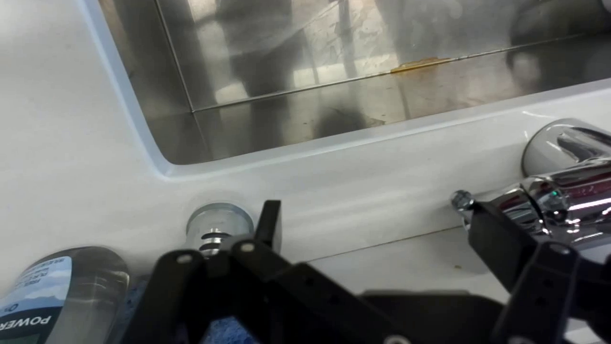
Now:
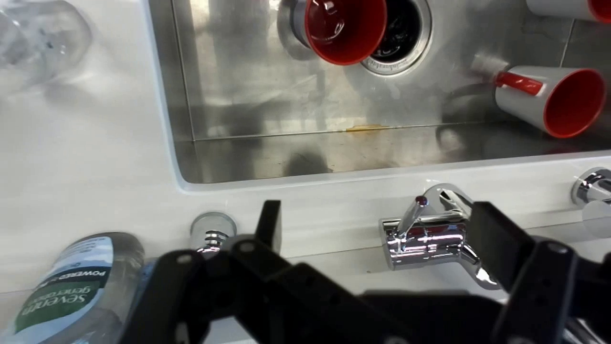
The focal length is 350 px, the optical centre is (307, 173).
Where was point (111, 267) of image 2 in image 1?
[62, 306]
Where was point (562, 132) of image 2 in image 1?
out of view
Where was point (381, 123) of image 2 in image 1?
[438, 55]
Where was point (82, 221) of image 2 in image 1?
[34, 236]
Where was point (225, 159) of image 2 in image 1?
[231, 128]
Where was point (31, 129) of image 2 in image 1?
out of view
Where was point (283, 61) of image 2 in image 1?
out of view
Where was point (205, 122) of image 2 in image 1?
[204, 85]
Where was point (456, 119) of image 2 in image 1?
[544, 35]
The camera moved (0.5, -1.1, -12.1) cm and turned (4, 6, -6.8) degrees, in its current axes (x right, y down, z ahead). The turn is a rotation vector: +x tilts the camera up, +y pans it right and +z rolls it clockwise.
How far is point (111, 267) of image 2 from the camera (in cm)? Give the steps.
In image 1: (62, 306)
Lens distortion: small
With the camera's turn undone = (62, 306) rotated by (-4, -6, 6.8) degrees = (-23, 312)
Shift in x = -23 - 111 = -134 px
Pixels from centre = -23 - 307 = -330 px
Depth = (focal length * move right - pixels from centre * move ahead) / shift = (350 * 0.5 - (-330) * (-12.1)) / (-134) = (175 - 3993) / (-134) = -3818 / (-134) = 28.5 cm
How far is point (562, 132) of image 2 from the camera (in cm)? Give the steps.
In image 1: out of view, so can't triangulate
Depth: about 46.2 cm
